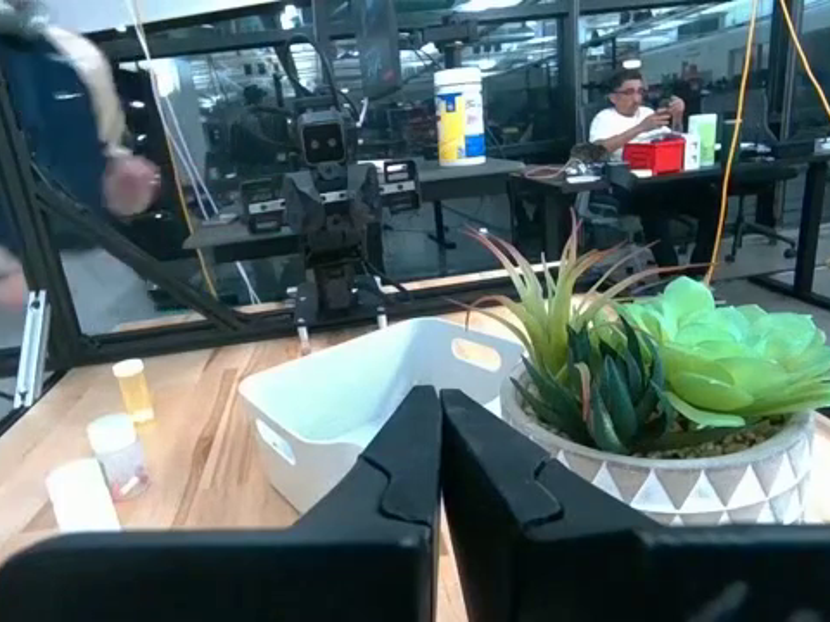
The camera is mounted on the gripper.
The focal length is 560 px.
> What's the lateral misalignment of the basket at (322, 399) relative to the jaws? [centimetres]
7 centimetres left or so.
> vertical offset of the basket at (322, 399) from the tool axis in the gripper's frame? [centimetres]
The gripper should go 18 centimetres down.
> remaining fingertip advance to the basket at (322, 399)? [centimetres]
Close to 33 centimetres.
